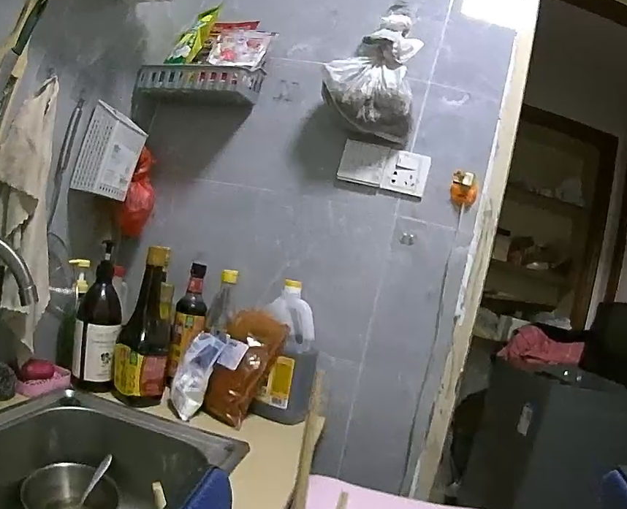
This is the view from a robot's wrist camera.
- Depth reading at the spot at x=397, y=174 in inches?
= 33.8
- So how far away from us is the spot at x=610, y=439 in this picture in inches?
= 41.5
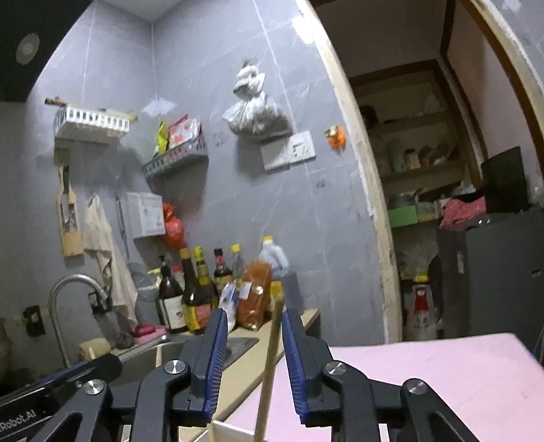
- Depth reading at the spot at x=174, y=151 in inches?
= 35.3
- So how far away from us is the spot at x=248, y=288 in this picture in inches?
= 30.1
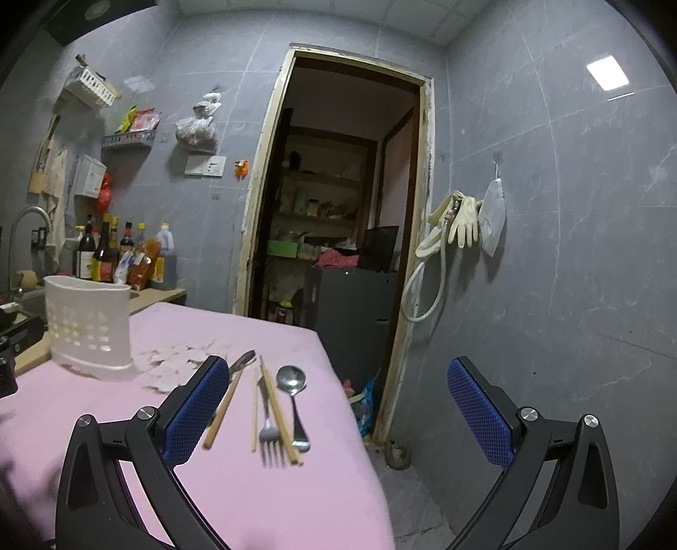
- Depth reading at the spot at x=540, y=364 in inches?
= 20.0
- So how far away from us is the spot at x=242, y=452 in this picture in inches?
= 8.1
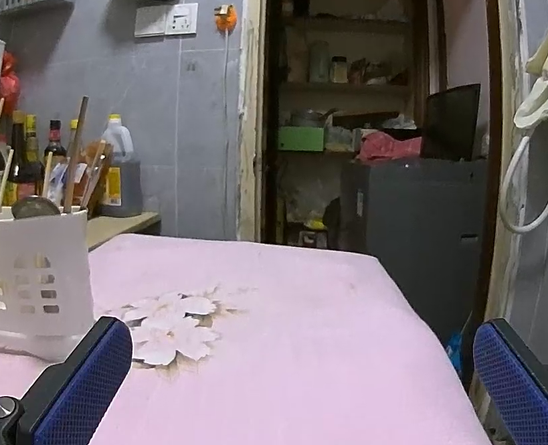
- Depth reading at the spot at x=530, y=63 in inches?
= 32.5
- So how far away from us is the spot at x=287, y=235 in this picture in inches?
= 86.9
